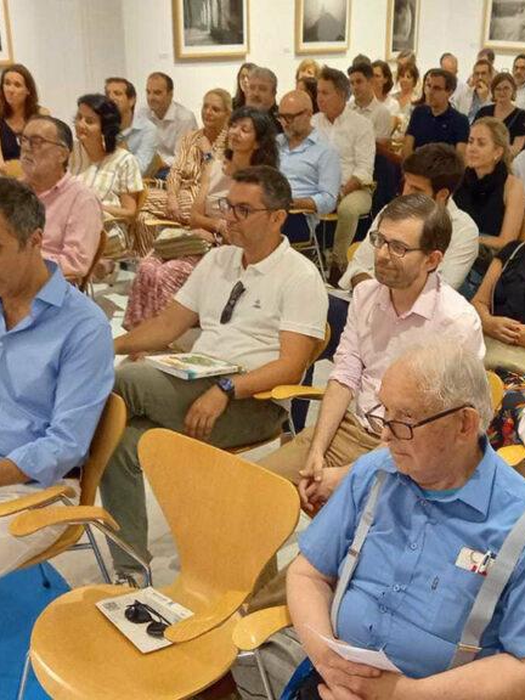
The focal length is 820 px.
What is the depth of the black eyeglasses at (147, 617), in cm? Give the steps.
Edge pixels: (126, 605), (165, 631)
Real span ≈ 12.1 cm
Span in pixels = √((165 − 126)² + (631 − 605)²) = 47 px
Distance from the camera = focal length × real span / span in pixels = 820 × 12.1 / 47 = 211.1 cm
